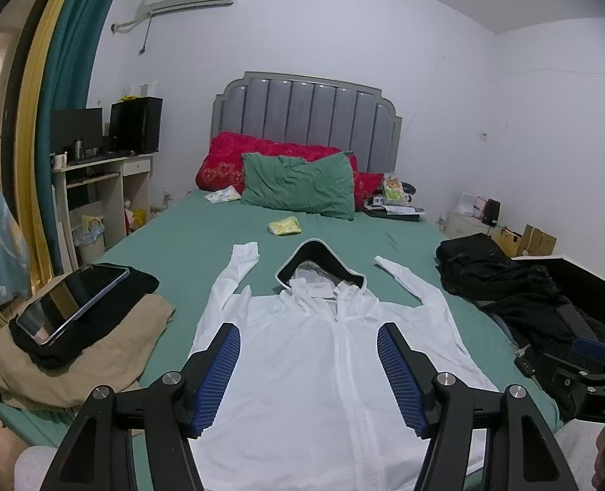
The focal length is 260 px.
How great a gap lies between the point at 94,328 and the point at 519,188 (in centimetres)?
284.8

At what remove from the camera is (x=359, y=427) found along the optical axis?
274mm

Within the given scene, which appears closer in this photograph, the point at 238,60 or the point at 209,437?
the point at 209,437

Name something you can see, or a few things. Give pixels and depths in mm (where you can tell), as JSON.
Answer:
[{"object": "green bed sheet", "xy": [192, 243], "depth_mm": 826}, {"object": "tablet", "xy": [73, 302]}, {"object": "white zip-up hooded jacket", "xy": [312, 383], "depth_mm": 369}]

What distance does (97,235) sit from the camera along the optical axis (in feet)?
4.143

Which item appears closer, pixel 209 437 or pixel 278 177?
pixel 209 437

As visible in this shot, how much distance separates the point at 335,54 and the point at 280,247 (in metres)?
1.716

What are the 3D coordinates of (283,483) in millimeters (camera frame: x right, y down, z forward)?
(-24, 274, 208)

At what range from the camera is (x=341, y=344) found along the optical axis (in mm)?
454

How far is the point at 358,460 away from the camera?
235 millimetres

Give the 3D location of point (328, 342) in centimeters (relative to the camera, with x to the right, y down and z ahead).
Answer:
(4.8, 17.8, 45.9)

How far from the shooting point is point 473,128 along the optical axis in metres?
1.932

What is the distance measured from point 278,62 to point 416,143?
4.287 ft

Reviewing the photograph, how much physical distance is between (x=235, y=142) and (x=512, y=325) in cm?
169.6

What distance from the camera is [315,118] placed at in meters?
1.797

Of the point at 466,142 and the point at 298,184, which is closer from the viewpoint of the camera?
the point at 298,184

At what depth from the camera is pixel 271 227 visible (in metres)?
1.009

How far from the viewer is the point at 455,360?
0.412 meters
